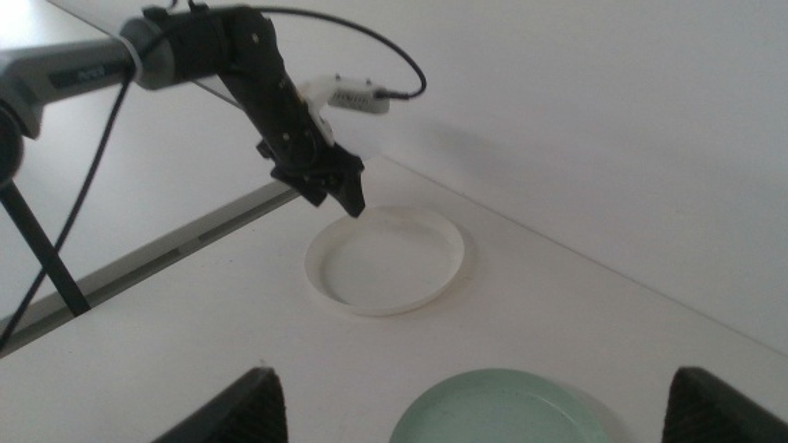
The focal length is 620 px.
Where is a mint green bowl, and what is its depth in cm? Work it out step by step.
Pixel: (499, 436)
Edge pixels: (393, 434), (604, 434)
Span in pixels = 604 - 393 = 211 px
Physical span ~ 18.1 cm
Distance = focal length * physical span / span in pixels = 620 * 18.1 / 211 = 53.2 cm
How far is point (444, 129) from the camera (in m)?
0.78
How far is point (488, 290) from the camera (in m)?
0.69
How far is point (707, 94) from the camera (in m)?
0.52
